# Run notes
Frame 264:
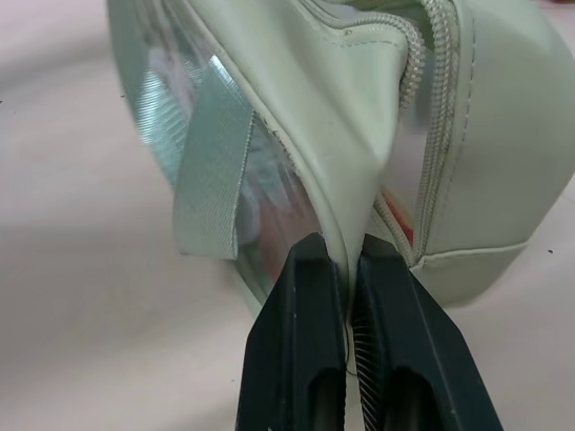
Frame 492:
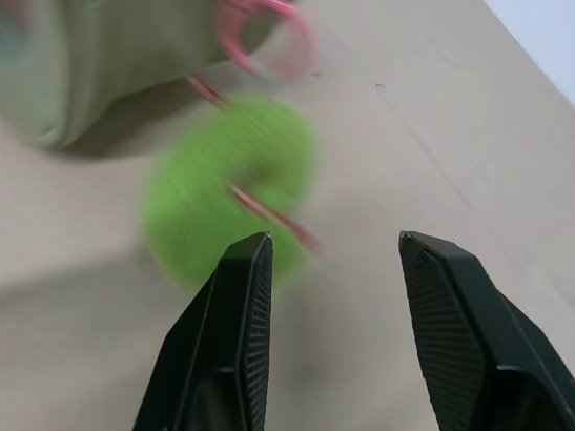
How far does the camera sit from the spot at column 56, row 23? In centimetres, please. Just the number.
9.7

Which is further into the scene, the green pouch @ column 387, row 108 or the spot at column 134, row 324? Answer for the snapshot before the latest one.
spot at column 134, row 324

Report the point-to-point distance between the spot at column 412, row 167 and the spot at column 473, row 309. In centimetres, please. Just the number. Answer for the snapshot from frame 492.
18.0

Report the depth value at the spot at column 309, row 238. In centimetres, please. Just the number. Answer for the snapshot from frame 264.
8.9

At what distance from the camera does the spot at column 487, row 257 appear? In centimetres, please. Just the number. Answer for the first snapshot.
12.5

